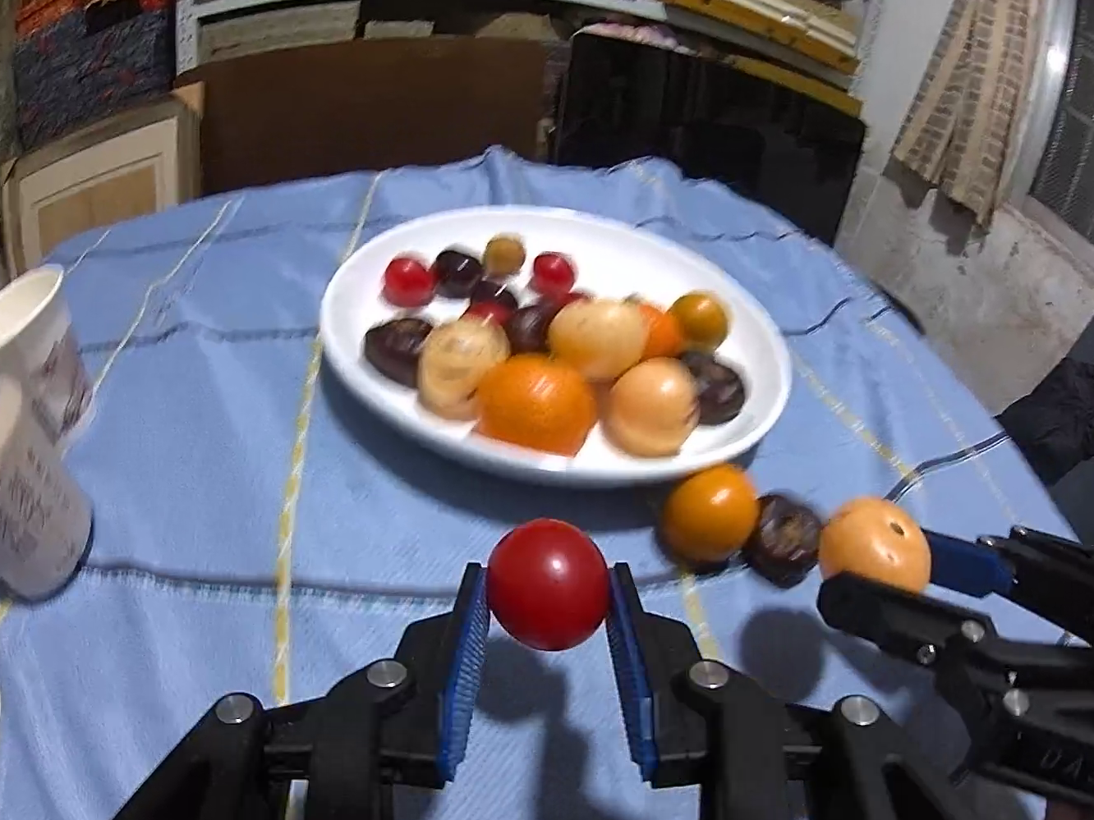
(1) Would panning the wrist camera slightly right bring the white plate @ (379,398) nearer the image centre?
Solution: no
(2) With the gripper at the image centre, which of its sides is more likely to bump the white plate @ (379,398), right or left?
Solution: left
